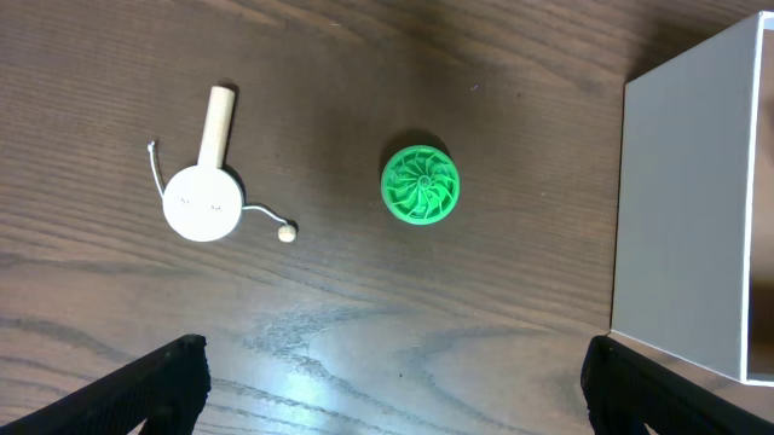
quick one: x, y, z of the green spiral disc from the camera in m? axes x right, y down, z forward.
(0.019, -0.027, 0.252)
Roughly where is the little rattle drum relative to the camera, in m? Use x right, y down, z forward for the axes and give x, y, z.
(-0.124, -0.014, 0.258)
